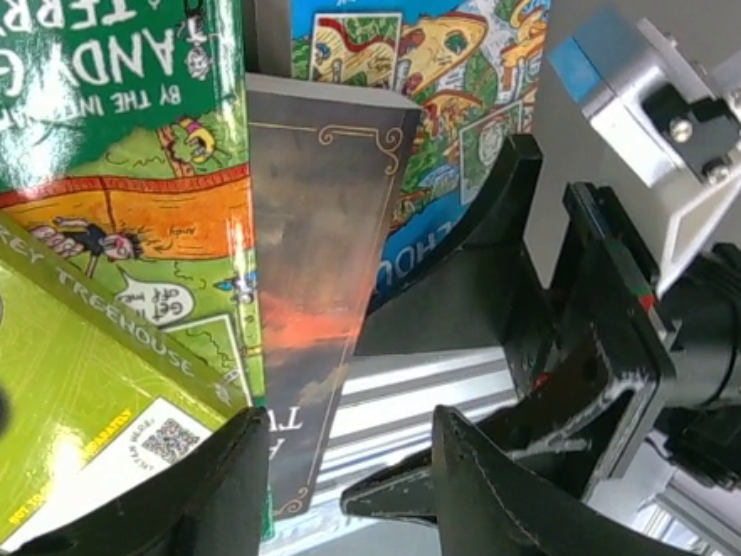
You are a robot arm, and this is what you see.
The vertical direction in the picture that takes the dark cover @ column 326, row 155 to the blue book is up.
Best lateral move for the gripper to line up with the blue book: right.
